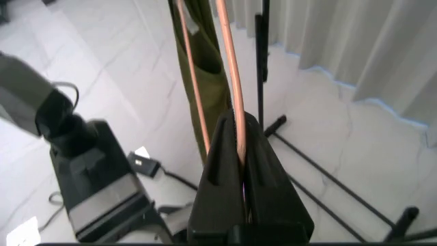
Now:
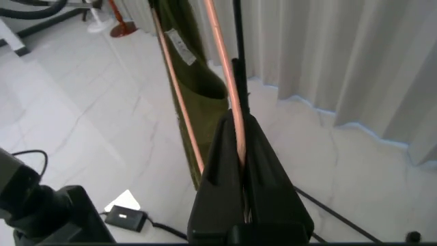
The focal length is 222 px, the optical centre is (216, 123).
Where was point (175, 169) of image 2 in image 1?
[189, 127]
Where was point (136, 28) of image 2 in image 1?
out of view
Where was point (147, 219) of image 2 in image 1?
[160, 167]
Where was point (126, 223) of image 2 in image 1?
[141, 169]
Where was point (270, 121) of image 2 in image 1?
[287, 89]
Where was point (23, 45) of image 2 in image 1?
out of view
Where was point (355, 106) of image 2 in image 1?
[378, 81]
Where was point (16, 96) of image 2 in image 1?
[43, 45]
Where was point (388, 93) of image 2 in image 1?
[417, 69]
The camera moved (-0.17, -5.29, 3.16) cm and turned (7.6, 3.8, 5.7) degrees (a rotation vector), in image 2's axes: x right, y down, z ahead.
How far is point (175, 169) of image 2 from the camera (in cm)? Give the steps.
Same point in image 1: (189, 127)
Lens distortion: small
Corrected for the turn = (189, 127) rotated by (-7.6, -3.8, -5.7) degrees = (176, 160)
Shift in y = 160 - 169 = -9 px, too small to triangulate
Depth by eye ≈ 136.9 cm
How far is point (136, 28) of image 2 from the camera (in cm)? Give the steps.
Same point in image 1: out of view, so can't triangulate
Depth by eye ≈ 294.2 cm
